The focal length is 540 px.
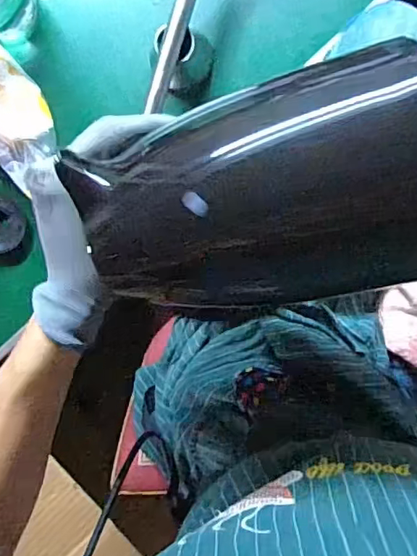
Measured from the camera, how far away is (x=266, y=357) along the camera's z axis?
485 millimetres

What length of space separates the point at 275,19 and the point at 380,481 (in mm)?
429

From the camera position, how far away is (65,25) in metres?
0.56

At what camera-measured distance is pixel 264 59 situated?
53.2 centimetres

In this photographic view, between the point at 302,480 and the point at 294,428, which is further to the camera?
the point at 294,428

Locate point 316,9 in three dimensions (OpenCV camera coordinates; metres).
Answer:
(0.106, -0.267, 0.529)

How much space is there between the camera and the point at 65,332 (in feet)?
1.10

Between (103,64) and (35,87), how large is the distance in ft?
0.24

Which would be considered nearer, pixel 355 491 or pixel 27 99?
pixel 355 491

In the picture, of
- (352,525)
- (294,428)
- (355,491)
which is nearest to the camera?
(352,525)

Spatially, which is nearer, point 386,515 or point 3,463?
point 386,515

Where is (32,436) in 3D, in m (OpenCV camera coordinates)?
(-0.118, 0.106, 0.358)

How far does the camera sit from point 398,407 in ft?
1.44

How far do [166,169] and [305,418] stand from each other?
0.25 m

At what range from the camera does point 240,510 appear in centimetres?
33.5

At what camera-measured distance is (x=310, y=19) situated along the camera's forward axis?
532 millimetres

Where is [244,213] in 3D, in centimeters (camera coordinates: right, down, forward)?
(2.4, -4.3, 35.7)

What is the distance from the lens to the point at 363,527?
11.60 inches

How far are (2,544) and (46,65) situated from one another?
0.45m

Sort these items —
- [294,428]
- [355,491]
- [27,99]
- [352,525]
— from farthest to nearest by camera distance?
[27,99] > [294,428] > [355,491] > [352,525]

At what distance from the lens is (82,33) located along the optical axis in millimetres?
554

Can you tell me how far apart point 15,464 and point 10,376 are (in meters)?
0.06

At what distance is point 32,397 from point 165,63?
12.56 inches
